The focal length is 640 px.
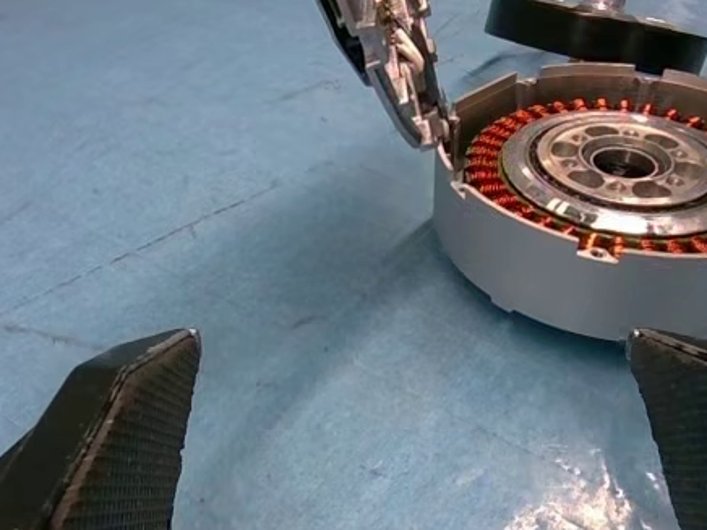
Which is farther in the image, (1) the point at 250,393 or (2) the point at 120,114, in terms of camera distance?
(2) the point at 120,114

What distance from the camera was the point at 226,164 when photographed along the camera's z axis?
0.716ft

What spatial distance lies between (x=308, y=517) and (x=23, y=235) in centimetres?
12.9

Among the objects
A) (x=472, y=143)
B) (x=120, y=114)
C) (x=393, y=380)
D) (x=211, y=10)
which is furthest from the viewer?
(x=211, y=10)

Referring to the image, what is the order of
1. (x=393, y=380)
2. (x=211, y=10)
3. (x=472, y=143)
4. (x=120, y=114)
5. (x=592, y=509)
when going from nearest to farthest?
(x=592, y=509)
(x=393, y=380)
(x=472, y=143)
(x=120, y=114)
(x=211, y=10)

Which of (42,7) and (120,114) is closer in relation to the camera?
(120,114)

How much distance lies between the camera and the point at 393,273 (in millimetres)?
170

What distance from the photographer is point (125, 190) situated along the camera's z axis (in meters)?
0.21

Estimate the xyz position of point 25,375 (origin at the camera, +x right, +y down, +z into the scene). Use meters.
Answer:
(-0.075, 0.025, 0.144)

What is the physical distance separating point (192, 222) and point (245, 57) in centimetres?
13.6

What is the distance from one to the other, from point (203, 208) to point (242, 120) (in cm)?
6.0

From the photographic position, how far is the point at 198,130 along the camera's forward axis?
238mm

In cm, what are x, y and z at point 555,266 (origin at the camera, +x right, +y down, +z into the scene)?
(4.2, 0.0, 13.2)

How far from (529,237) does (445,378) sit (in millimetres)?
36

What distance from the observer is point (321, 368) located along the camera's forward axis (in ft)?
0.47

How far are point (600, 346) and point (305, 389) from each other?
0.07 metres

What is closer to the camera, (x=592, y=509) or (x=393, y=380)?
(x=592, y=509)

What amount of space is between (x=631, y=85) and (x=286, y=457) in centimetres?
14.6

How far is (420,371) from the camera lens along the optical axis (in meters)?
0.14

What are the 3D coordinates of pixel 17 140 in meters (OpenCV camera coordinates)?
(-0.125, -0.046, 0.238)

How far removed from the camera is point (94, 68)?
292 mm

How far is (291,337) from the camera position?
5.96 inches

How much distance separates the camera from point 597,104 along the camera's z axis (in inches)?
7.30
